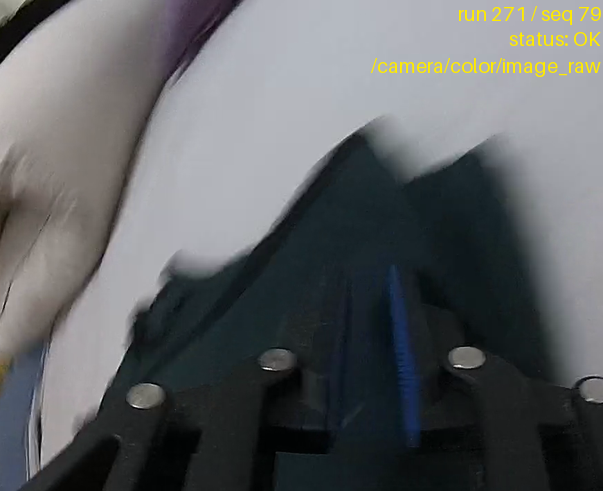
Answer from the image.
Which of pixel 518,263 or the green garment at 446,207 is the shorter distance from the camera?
pixel 518,263
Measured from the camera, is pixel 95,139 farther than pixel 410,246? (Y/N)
Y
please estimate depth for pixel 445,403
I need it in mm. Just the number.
73
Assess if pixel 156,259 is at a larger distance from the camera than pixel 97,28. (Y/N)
N
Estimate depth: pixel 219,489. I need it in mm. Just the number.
55
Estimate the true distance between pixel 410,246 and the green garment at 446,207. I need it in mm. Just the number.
19
